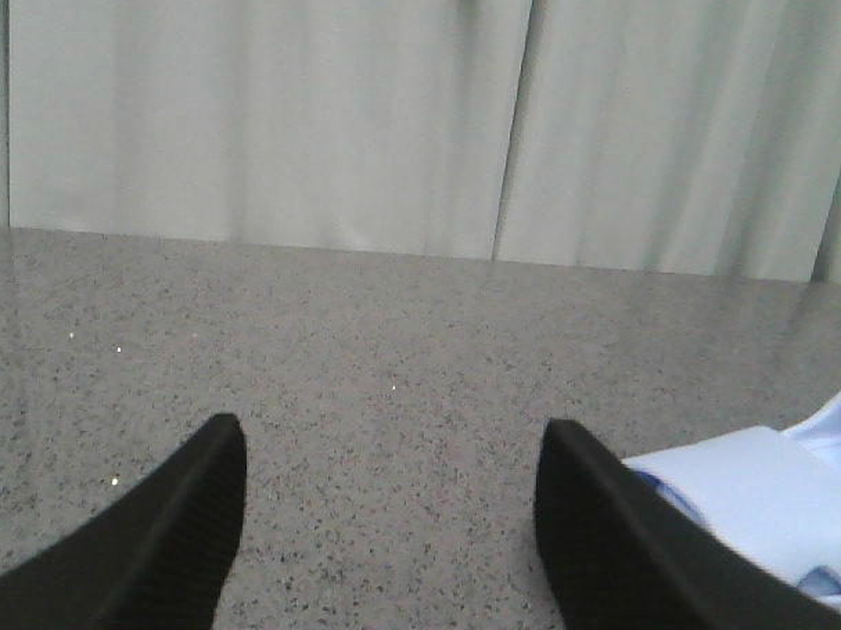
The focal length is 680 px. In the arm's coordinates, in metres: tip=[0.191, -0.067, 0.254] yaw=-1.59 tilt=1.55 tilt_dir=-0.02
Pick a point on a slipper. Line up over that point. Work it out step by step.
Slipper: pixel (744, 497)
Where the gripper would land: below the picture
Offset right in the picture: about 0.158 m
Offset up in the picture: about 0.129 m
Picture right, in the arm's axes = (cos(yaw), sin(yaw)) = (cos(-1.59), sin(-1.59)) = (-0.019, -1.000)
Picture up, in the arm's axes = (-sin(yaw), cos(yaw)) = (1.000, -0.019)
Move = offset right * picture right + offset up * picture up = 0.158 * (-0.019, -1.000) + 0.129 * (1.000, -0.019) = (0.126, -0.160) m
Goal = tip + move = (0.191, -0.067) + (0.126, -0.160) = (0.317, -0.227) m
Length of the move = sqrt(0.126^2 + (-0.160)^2) = 0.204 m
Lined up already (within 0.02 m)? 0.204 >= 0.02, so no
